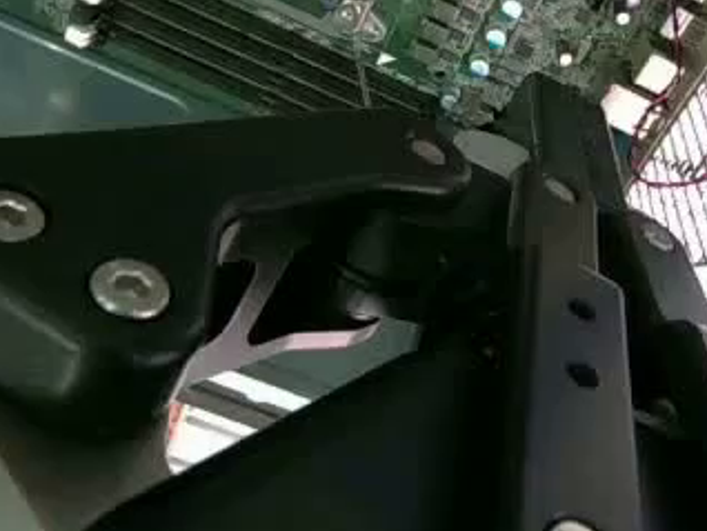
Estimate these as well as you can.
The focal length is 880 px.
Operator: What depth does the camera see the spot at pixel x=243, y=296 at? In cm, please. Roughly is fine. Leave out the unit.
Robot: 10
Operator: What depth does the camera see the spot at pixel x=236, y=234 at? In cm, please. Roughly is fine. Leave out the unit.
Robot: 10
Operator: What depth does the camera see the spot at pixel x=387, y=121 at? In cm, please. Roughly is fine. Leave out the unit.
Robot: 12
Operator: What depth does the camera see the spot at pixel x=5, y=336 at? In cm, please. Roughly is fine. Leave out the unit.
Robot: 8
Operator: What depth does the camera see the spot at pixel x=256, y=285 at? In cm, please. Roughly is fine. Leave out the unit.
Robot: 10
Operator: What depth does the camera see the spot at pixel x=132, y=389 at? In cm, please. Roughly is fine. Leave out the unit.
Robot: 8
Operator: How far is the spot at pixel x=143, y=361 from where the picture was taken? In cm, please. Roughly is fine. Leave out the unit.
Robot: 7
Operator: Measure how far the spot at pixel x=256, y=285 and the spot at pixel x=132, y=389 are from each other. In cm, please. Roughly is fine. Leave out the unit.
Robot: 3
